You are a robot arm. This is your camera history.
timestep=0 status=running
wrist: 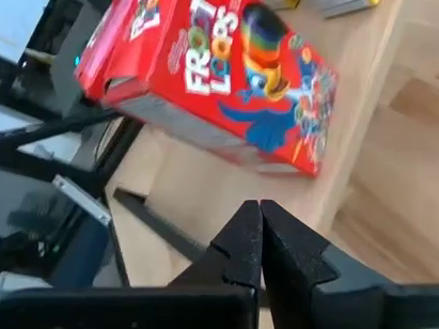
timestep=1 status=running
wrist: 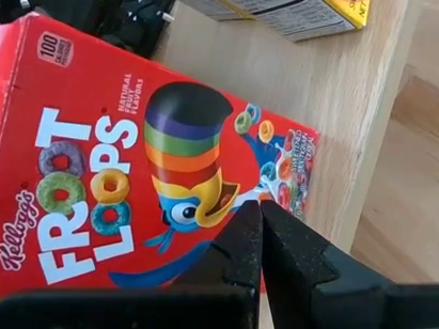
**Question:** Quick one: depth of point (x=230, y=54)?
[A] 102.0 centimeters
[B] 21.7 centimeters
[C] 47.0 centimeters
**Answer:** [B] 21.7 centimeters

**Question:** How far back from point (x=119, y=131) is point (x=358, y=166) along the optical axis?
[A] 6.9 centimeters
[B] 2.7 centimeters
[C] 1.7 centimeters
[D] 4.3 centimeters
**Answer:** [D] 4.3 centimeters

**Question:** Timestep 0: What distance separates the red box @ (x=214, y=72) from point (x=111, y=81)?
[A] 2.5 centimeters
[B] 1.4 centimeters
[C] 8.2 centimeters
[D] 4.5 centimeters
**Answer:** [D] 4.5 centimeters

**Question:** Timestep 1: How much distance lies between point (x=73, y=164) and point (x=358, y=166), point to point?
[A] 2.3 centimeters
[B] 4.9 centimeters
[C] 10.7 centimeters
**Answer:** [C] 10.7 centimeters

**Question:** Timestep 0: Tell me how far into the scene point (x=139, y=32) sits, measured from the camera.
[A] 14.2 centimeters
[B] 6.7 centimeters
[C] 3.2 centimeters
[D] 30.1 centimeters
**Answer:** [A] 14.2 centimeters

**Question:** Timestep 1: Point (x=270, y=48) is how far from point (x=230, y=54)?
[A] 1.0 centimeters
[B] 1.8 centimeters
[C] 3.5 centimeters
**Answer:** [C] 3.5 centimeters

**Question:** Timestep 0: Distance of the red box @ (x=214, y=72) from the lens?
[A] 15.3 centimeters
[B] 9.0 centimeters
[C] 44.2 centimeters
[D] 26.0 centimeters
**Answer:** [A] 15.3 centimeters

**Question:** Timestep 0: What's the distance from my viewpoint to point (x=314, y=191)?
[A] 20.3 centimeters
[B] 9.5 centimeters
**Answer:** [A] 20.3 centimeters

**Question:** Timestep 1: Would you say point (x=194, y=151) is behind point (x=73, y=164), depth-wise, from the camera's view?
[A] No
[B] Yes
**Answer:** [B] Yes

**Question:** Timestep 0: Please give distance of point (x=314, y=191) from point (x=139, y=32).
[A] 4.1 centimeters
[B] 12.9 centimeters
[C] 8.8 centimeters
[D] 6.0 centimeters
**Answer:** [B] 12.9 centimeters

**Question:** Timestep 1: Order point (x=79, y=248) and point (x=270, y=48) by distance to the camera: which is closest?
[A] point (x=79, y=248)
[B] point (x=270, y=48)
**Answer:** [A] point (x=79, y=248)

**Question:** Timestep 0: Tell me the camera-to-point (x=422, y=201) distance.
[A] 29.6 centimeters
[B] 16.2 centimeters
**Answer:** [A] 29.6 centimeters

